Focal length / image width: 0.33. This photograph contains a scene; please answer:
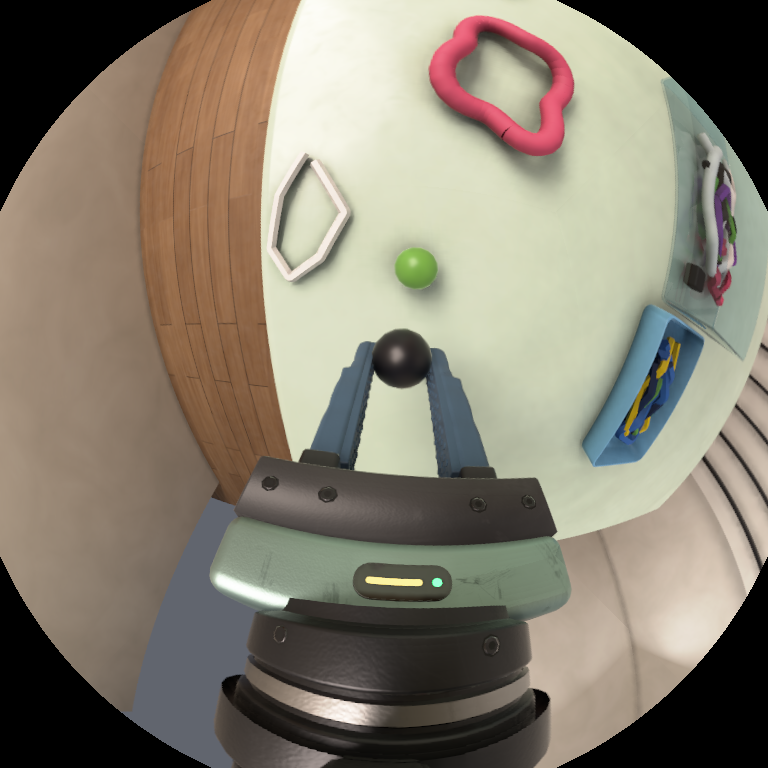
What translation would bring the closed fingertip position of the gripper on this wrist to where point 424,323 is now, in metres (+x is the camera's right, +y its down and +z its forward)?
(0.027, -0.039, 0.066)

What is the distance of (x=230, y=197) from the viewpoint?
700 mm

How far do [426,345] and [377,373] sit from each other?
0.032m

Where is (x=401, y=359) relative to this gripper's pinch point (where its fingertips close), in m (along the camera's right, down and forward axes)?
(-0.002, 0.006, -0.036)

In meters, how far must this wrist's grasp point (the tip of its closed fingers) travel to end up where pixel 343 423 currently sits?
0.086

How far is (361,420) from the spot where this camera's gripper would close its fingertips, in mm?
73

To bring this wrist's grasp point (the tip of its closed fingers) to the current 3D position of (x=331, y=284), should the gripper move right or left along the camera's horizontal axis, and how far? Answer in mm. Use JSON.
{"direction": "left", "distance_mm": 60}

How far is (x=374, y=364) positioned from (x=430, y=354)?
3.2 cm

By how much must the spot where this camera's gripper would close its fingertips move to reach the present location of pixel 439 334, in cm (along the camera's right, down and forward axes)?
(4.2, -2.9, 7.1)

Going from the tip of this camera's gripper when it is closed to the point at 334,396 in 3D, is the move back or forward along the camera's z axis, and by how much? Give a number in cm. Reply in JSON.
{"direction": "back", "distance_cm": 6.0}

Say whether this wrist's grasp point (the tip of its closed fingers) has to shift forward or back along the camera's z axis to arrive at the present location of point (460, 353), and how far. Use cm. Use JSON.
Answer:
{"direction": "forward", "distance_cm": 7.9}

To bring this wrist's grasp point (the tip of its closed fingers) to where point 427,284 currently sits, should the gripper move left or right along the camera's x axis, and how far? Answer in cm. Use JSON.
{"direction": "right", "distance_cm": 2.3}

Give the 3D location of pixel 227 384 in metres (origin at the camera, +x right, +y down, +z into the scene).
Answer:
(-0.849, 0.003, 1.198)

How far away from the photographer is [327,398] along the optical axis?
0.944ft

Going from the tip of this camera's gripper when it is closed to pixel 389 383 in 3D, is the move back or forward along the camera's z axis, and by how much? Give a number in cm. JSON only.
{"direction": "back", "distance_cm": 2.5}

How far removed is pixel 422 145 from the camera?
0.471 feet

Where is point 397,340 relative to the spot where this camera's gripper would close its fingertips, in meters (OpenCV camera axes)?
(-0.004, -0.005, -0.033)

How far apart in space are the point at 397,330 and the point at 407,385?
0.031 metres

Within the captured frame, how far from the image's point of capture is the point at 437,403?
11.3cm

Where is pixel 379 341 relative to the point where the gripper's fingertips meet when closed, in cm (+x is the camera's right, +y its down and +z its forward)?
(-1.4, -0.5, -2.6)
